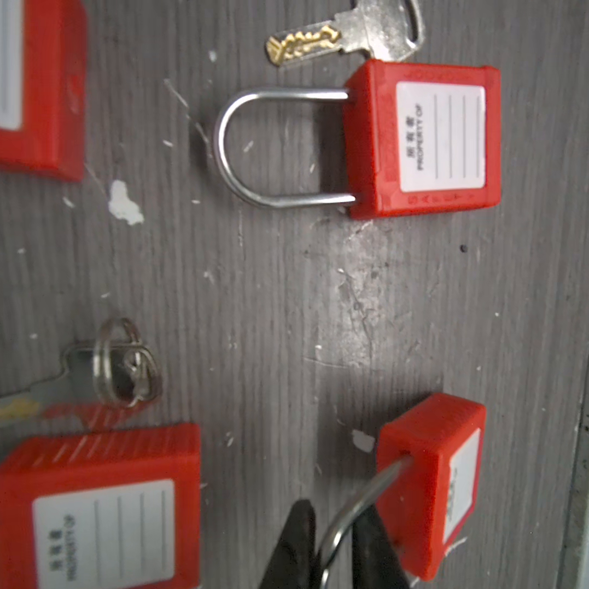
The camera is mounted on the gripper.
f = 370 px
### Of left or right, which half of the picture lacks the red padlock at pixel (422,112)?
Left.

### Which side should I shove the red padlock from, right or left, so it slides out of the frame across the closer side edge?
Left.

